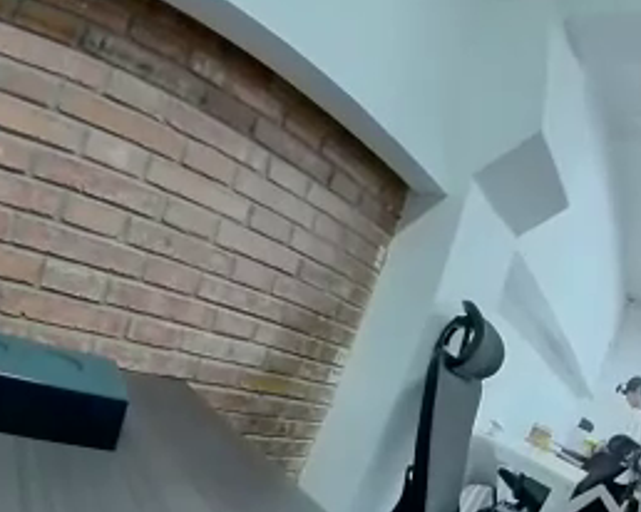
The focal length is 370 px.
Tell me the distance between the camera and the spot at [473, 473].
[A] 28.4 inches
[B] 48.4 inches
=> B
What's the extra depth of the spot at [485, 391] beyond the spot at [175, 234]?
[A] 10.7 inches
[B] 5.0 inches
[C] 49.0 inches
[D] 22.9 inches
=> C
The spot at [48, 210] is how far from the camera?
[A] 20.5 inches
[B] 10.6 inches
=> A
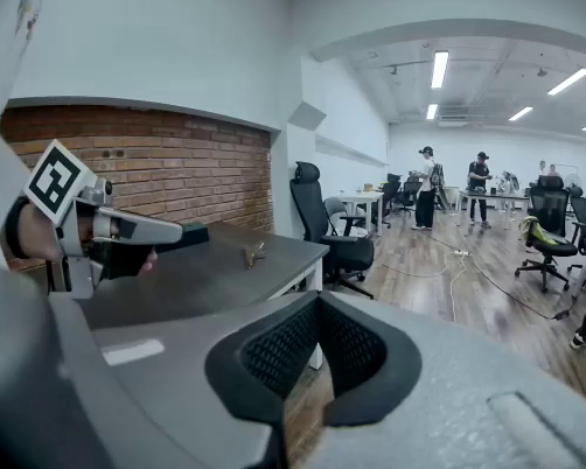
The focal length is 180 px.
Tell me the distance between the camera and the spot at [381, 54].
[A] 65.9 inches
[B] 104.5 inches
=> A
The spot at [322, 97] is how far from the camera?
[A] 49.6 inches
[B] 10.3 inches
[C] 109.0 inches
[D] 22.6 inches
=> A
